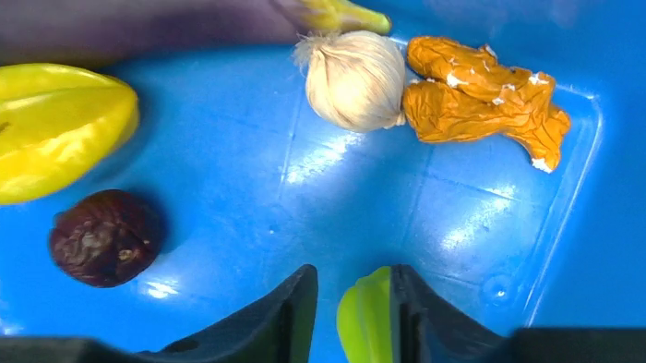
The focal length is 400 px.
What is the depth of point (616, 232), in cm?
19.5
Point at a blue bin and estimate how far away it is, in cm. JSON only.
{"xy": [619, 240], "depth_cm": 19.1}
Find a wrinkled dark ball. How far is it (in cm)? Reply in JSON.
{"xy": [108, 231], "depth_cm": 19.1}
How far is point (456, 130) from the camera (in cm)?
19.8
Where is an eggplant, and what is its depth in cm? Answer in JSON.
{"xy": [78, 32], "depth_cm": 16.8}
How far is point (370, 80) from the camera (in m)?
0.17
